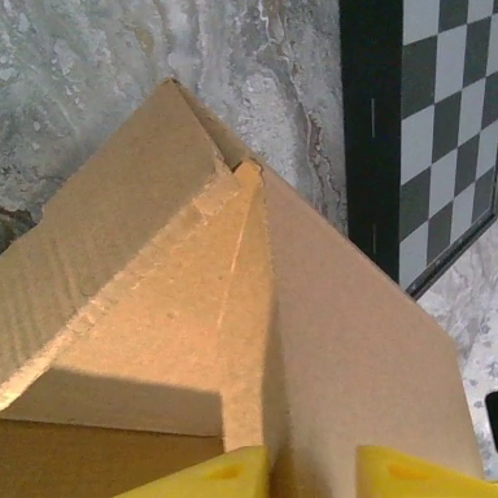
The left/right displacement of the cardboard near (180, 298) relative to the tool tip is 4.7 cm to the left.
The black-and-white checkered board near (457, 8) lies roughly 30.1 cm from the fingertips.
The distance between the lens and the cardboard near (180, 298) is 18.5 cm.
